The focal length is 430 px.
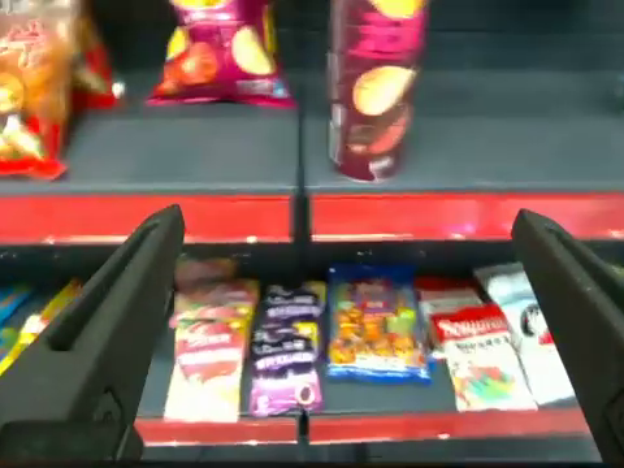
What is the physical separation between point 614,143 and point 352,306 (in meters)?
0.445

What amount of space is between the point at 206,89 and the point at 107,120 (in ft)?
0.370

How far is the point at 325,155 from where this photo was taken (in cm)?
40.1

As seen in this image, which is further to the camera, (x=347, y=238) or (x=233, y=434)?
(x=233, y=434)

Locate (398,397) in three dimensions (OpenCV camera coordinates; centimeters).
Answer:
(13.3, 25.1, 64.3)

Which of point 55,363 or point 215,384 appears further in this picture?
point 215,384

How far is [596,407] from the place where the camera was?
8.6cm

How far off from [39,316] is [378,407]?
0.598m

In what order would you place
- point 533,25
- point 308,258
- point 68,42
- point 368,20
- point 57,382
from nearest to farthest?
point 57,382
point 368,20
point 68,42
point 533,25
point 308,258

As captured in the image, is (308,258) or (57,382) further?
(308,258)

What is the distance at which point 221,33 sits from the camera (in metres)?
0.456

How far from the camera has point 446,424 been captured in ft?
2.084

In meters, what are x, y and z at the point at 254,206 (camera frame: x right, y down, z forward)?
(-0.048, -0.023, 0.356)

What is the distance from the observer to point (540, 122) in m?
0.462

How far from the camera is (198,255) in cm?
79.9

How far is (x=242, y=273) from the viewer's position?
829 millimetres

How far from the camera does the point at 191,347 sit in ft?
2.207

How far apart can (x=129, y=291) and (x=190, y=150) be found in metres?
0.346

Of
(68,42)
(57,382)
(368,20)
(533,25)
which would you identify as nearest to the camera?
(57,382)

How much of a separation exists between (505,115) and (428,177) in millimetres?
184

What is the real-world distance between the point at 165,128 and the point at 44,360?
1.374ft

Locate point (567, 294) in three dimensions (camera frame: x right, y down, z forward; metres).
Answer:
(0.059, 0.014, 0.096)

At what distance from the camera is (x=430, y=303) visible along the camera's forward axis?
0.754 m
